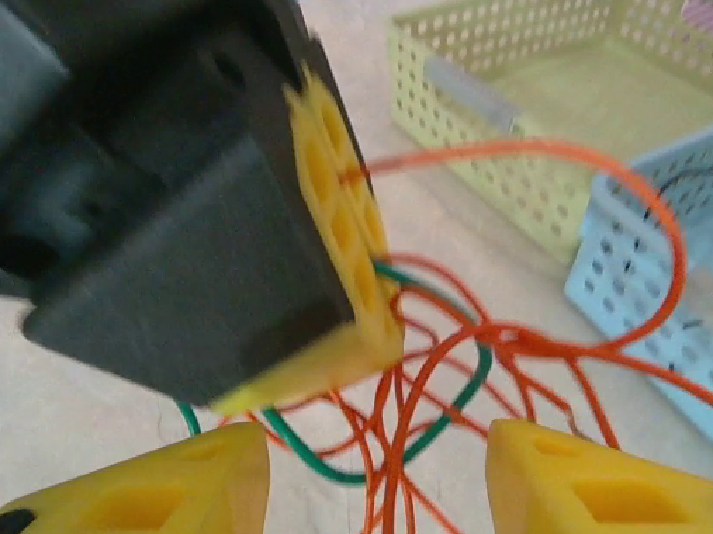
**Question:** How far away from the viewer does pixel <146, 35> sit in inches? Leave out the unit.
**Answer:** 2.5

**Question:** Pixel <287, 284> closer than 2 inches to the lens? Yes or no?
**Answer:** No.

**Question:** Depth of pixel <225, 315> from the viewer in inches? Leave out the unit.
**Answer:** 3.5

**Question:** how far away is pixel <574, 503> from the camera in this shot
Give it in inches. Leave out the unit.
**Answer:** 2.6

**Question:** I need to know which is nearer the camera, pixel <443, 388> or pixel <467, 110>.
**Answer:** pixel <443, 388>

**Question:** What's the depth to pixel <491, 106> in inches? Leave out the unit.
**Answer:** 12.2

